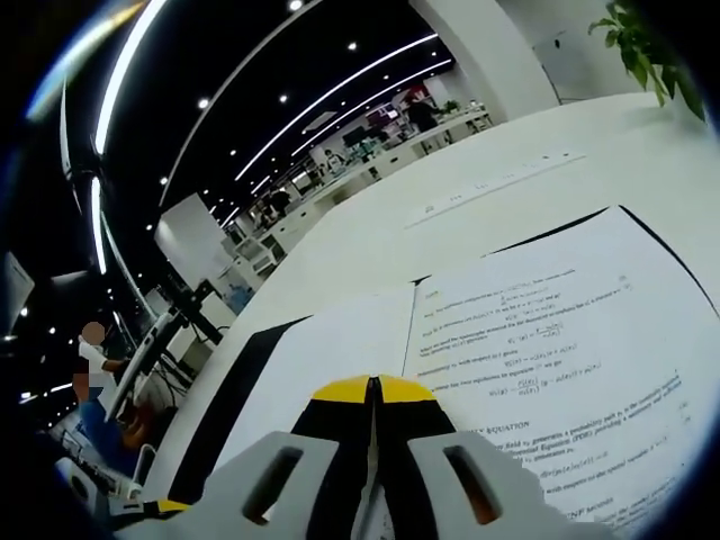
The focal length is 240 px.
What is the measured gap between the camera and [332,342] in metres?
0.199

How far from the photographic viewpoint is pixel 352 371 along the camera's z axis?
15.5 centimetres

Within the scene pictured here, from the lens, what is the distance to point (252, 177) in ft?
17.154

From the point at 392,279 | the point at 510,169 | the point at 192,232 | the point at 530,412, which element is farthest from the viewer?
the point at 192,232

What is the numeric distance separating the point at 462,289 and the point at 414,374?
0.066m

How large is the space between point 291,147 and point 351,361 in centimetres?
647.0

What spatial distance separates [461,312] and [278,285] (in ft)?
1.454

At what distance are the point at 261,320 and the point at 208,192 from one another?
19.238 ft

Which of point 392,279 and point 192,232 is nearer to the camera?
point 392,279

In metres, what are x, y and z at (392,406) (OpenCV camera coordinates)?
(0.009, 0.050, 0.081)

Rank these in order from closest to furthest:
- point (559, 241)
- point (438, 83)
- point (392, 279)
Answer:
point (559, 241) → point (392, 279) → point (438, 83)

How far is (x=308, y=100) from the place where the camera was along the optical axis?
3908mm

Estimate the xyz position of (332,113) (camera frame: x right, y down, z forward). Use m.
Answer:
(-0.976, -4.335, 5.200)

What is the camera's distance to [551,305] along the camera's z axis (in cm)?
9.8

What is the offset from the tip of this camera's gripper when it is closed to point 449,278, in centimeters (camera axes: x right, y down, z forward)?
(5.6, -6.0, 4.5)

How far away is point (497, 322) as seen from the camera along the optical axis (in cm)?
11.5

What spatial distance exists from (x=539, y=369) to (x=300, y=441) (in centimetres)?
9.9

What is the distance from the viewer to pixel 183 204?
140.62 inches

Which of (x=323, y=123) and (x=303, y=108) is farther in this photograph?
(x=323, y=123)

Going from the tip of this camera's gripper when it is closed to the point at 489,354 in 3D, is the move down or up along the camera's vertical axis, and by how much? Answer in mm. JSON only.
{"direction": "up", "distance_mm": 22}

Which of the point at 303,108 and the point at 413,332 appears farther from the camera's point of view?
the point at 303,108

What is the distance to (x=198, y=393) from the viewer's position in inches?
11.75

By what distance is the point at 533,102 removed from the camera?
58.69 inches

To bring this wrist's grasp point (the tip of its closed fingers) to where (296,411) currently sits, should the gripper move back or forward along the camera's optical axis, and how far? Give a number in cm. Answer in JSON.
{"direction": "forward", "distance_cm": 2.8}

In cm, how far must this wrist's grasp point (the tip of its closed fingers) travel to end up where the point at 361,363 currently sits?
3.1

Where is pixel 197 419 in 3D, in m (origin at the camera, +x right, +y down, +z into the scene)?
(-0.249, 0.208, 0.230)

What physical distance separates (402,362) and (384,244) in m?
0.214
